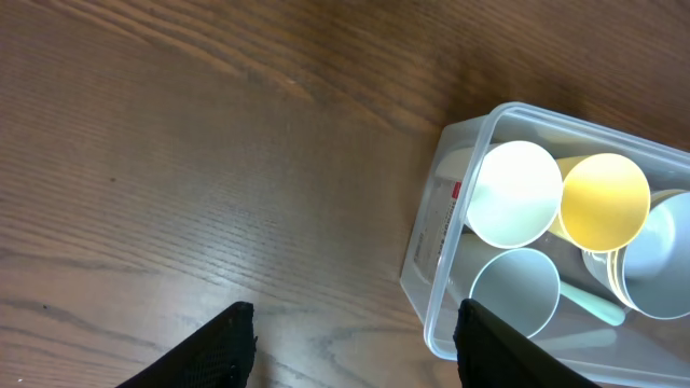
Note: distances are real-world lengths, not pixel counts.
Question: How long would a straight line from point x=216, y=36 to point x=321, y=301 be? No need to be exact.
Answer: 25 cm.

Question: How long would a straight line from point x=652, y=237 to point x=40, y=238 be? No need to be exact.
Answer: 57 cm.

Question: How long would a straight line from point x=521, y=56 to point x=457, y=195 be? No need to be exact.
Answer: 18 cm.

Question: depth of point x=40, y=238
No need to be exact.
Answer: 28 cm.

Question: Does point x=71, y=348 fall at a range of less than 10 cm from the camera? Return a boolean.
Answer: False

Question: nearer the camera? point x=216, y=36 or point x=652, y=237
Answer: Point x=216, y=36.

